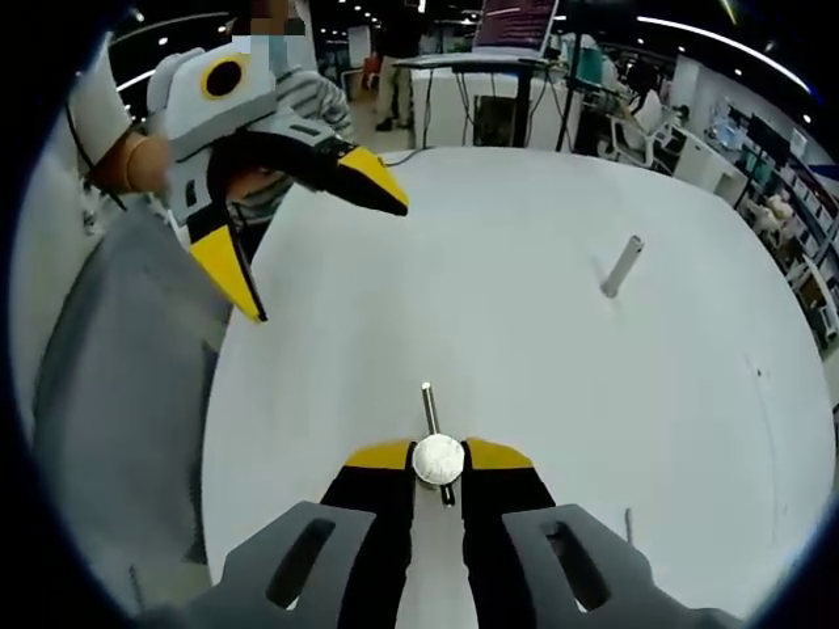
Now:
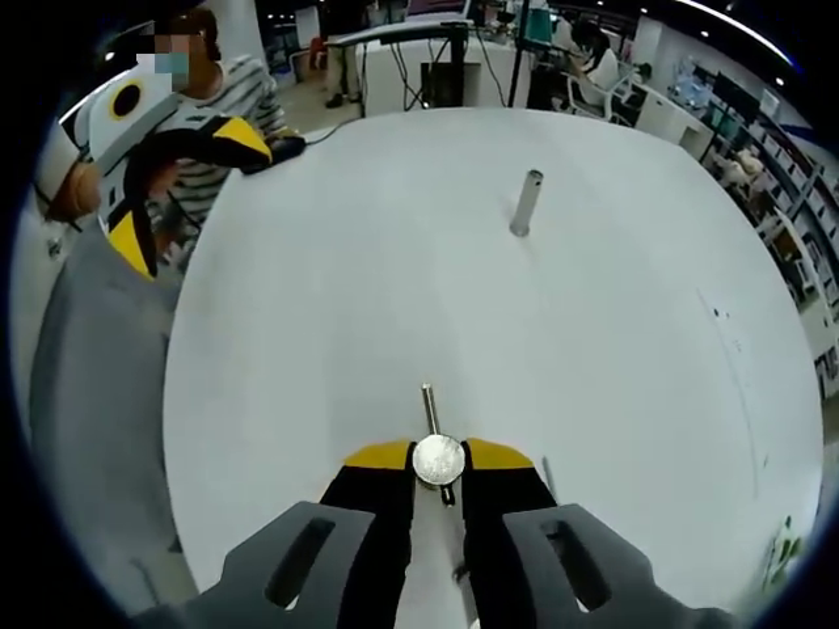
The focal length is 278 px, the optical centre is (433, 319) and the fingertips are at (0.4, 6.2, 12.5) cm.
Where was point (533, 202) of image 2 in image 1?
[629, 267]
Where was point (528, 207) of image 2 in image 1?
[624, 271]
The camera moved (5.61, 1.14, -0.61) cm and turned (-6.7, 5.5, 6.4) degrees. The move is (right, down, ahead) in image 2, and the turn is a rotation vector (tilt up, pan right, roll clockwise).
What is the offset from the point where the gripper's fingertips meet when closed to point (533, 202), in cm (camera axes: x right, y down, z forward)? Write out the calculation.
Same point in image 1: (629, 267)
Lens distortion: too large to triangulate
Depth by eye: about 19.9 cm
Right of the camera: about 8.0 cm
Down from the camera: about -9.4 cm
Offset = (right, down, depth) - fingertips = (8.0, -9.4, 19.9) - (0.4, 6.2, 12.5) = (7.6, -15.6, 7.4) cm
Between the fingers? no
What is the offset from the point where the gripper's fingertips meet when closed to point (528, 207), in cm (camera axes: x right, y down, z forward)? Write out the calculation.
Same point in image 1: (624, 271)
Lens distortion: too large to triangulate
Depth by eye: about 20.5 cm
Right of the camera: about 7.8 cm
Down from the camera: about -9.1 cm
Offset = (right, down, depth) - fingertips = (7.8, -9.1, 20.5) - (0.4, 6.2, 12.5) = (7.4, -15.3, 8.0) cm
Between the fingers? no
